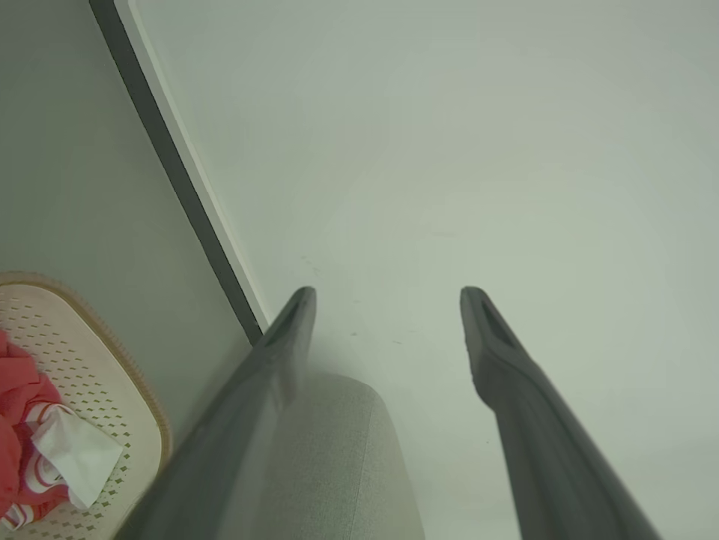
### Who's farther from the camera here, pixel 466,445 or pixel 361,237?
pixel 466,445

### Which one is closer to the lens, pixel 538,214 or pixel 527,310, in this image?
pixel 538,214

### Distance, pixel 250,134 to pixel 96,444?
roughly 48.4cm

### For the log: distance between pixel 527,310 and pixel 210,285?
roughly 64.3cm

